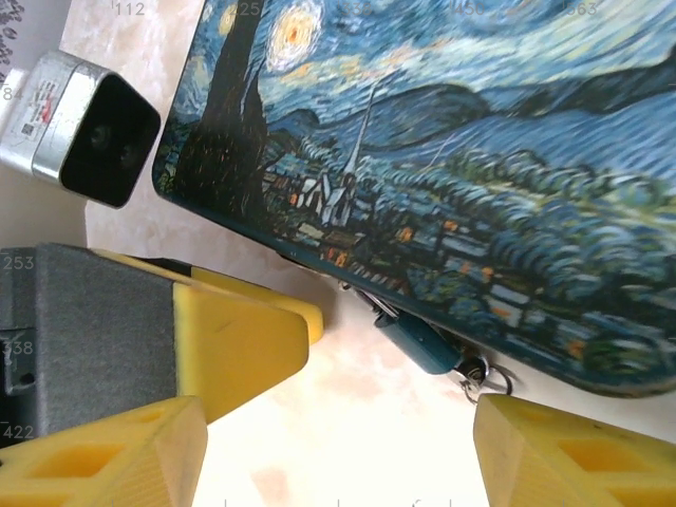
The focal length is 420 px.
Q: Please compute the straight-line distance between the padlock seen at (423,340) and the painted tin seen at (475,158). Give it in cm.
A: My estimate is 7.2 cm.
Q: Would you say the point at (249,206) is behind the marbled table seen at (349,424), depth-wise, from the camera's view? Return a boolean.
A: false
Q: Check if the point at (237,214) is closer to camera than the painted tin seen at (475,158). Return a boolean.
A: false
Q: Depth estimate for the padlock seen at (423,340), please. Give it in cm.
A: I'd estimate 13.6 cm.
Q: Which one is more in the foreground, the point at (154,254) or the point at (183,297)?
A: Going with the point at (183,297).
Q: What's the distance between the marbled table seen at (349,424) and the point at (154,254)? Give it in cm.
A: My estimate is 19.7 cm.
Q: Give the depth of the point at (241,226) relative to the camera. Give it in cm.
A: Roughly 12.2 cm from the viewpoint.
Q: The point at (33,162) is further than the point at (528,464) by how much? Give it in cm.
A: Roughly 6.4 cm farther from the camera.
